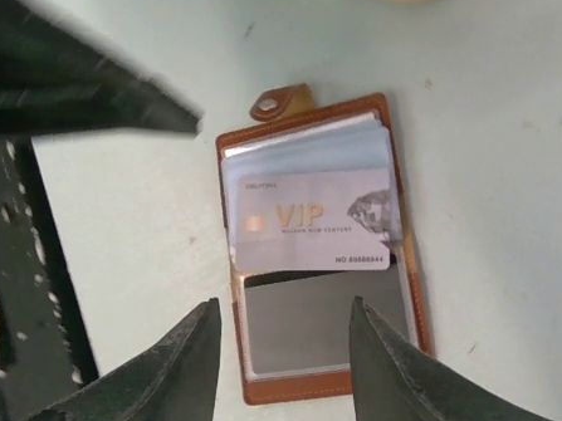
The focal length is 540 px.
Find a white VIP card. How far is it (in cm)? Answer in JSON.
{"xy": [312, 215], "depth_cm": 29.4}
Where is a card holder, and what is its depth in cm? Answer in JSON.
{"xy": [289, 303], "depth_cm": 29.4}
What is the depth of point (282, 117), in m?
0.310
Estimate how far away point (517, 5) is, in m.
0.288
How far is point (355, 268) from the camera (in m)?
0.283
